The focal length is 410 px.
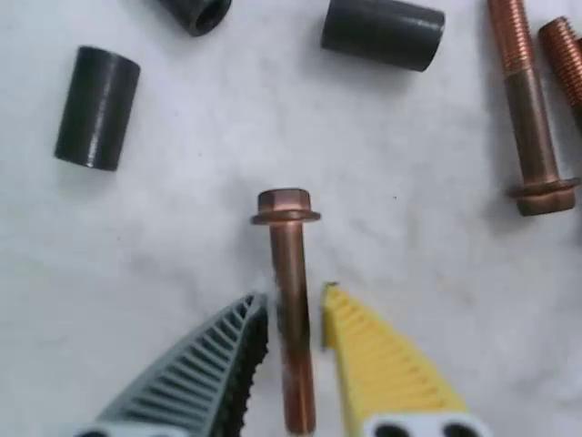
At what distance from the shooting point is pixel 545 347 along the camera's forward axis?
0.480 feet

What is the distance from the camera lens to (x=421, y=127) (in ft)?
0.46

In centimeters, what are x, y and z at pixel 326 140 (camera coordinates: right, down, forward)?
(1.2, -2.7, 14.0)

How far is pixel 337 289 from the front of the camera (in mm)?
126

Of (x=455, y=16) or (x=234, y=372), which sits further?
(x=455, y=16)

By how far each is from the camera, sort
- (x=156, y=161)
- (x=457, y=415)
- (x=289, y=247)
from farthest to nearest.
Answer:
(x=156, y=161), (x=289, y=247), (x=457, y=415)

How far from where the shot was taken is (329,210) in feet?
0.46

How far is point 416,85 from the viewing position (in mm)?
140

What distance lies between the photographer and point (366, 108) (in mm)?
140

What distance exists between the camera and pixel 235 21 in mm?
138

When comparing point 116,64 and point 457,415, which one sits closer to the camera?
point 457,415

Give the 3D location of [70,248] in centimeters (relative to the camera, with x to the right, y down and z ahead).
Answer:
(-7.5, 0.9, 13.9)

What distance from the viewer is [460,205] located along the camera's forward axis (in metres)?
0.14

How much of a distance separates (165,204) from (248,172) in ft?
0.10

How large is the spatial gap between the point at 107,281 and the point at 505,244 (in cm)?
13.8

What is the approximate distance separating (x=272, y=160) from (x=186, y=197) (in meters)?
0.03

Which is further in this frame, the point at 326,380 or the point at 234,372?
the point at 326,380

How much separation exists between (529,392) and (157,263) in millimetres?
140

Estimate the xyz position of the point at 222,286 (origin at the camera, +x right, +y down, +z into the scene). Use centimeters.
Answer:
(-2.4, 2.3, 14.1)

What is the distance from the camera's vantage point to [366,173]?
14.1 centimetres

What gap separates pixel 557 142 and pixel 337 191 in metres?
0.08

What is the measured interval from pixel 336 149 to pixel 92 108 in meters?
0.08

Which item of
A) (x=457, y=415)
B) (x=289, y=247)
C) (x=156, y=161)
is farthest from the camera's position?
(x=156, y=161)
